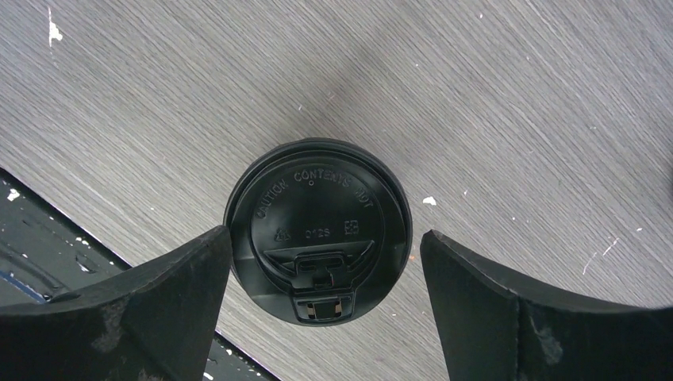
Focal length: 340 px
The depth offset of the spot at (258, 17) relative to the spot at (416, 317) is -2.1 inches.
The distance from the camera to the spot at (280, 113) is 9.4 inches.
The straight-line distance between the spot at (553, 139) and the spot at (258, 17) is 8.9 inches.
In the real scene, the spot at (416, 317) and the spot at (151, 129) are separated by 9.6 inches, point to point.
